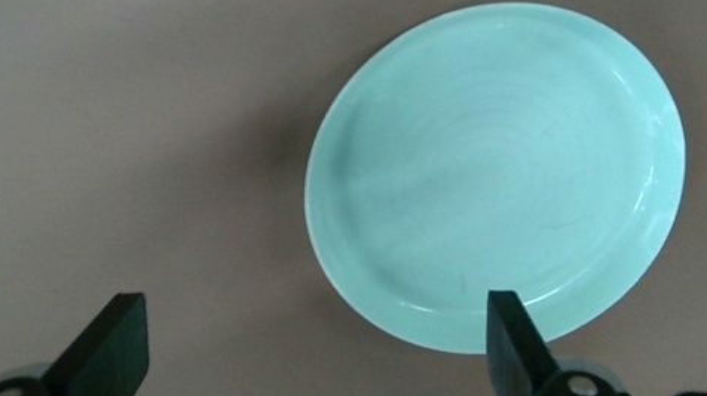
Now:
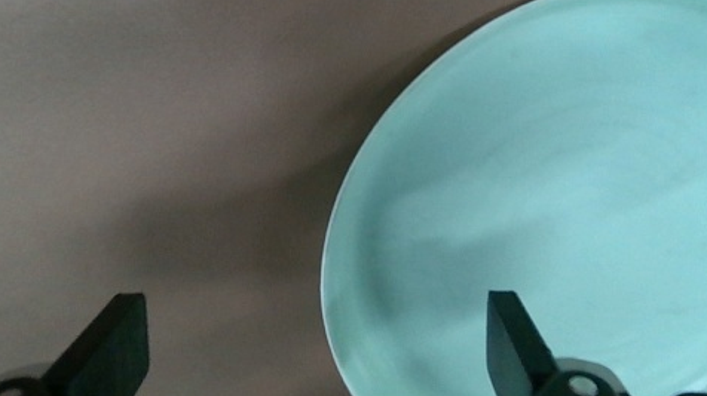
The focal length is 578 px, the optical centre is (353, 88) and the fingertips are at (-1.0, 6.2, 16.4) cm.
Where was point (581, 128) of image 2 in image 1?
[478, 100]
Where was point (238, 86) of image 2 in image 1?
[248, 76]
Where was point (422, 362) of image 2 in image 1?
[386, 269]
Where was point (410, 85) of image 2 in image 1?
[357, 73]
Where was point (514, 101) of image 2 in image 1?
[430, 83]
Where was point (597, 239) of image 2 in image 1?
[496, 177]
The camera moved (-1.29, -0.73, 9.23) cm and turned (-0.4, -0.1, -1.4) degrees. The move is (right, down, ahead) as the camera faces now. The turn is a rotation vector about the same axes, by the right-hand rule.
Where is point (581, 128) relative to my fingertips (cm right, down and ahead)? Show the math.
In image 1: (478, 100)
Lens distortion: small
With the camera's turn undone = (478, 100) rotated by (0.4, 0.1, 1.4) degrees = (479, 99)
Shift in x = 479 - 581 = -102 px
Pixels from centre = 479 - 353 = 126 px
Depth = (focal length × move right - pixels from centre × move ahead) / shift = (578 × (-1.29) - 126 × 9.23) / (-102) = (-745.62 - 1162.98) / (-102) = -1908.6 / (-102) = 18.7 cm
Right of the camera = (x - centre x) × depth / focal length = (581 - 353) × 18.7 / 578 = 7.4 cm
Down from the camera = (y - centre y) × depth / focal length = (128 - 88) × 18.7 / 578 = 1.3 cm
Offset = (right, down, depth) - fingertips = (7.4, 1.3, 18.7) - (-1.0, 6.2, 16.4) = (8.4, -4.9, 2.3) cm
Between the fingers? no
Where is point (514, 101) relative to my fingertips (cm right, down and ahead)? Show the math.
In image 1: (430, 83)
Lens distortion: small
With the camera's turn undone = (430, 83) rotated by (0.4, 0.1, 1.4) degrees = (431, 81)
Shift in x = 431 - 514 = -83 px
Pixels from centre = 431 - 353 = 78 px
Depth = (focal length × move right - pixels from centre × move ahead) / shift = (578 × (-1.29) - 78 × 9.23) / (-83) = (-745.62 - 719.94) / (-83) = -1465.56 / (-83) = 17.7 cm
Right of the camera = (x - centre x) × depth / focal length = (514 - 353) × 17.7 / 578 = 4.9 cm
Down from the camera = (y - centre y) × depth / focal length = (101 - 88) × 17.7 / 578 = 0.4 cm
Offset = (right, down, depth) - fingertips = (4.9, 0.4, 17.7) - (-1.0, 6.2, 16.4) = (5.9, -5.8, 1.3) cm
Between the fingers? no
